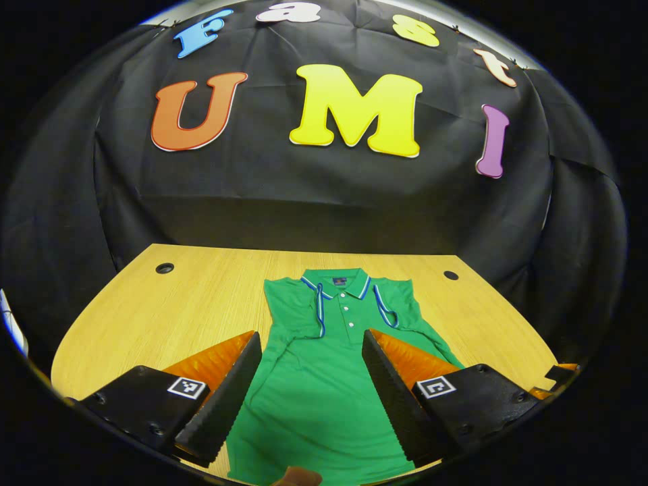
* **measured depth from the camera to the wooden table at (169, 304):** 13.5in
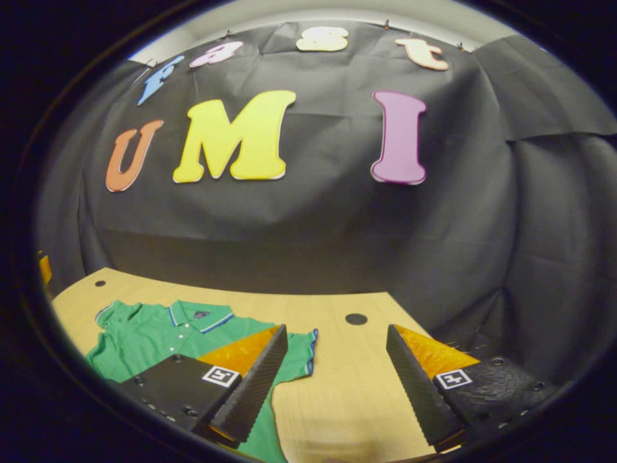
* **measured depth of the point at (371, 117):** 18.0in
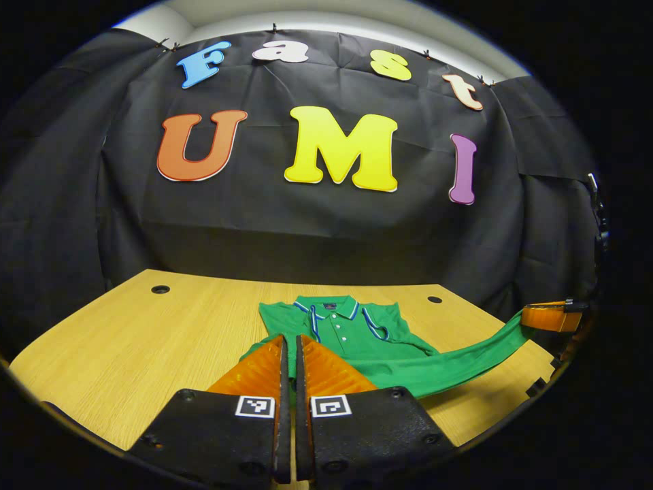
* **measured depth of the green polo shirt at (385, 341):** 14.9in
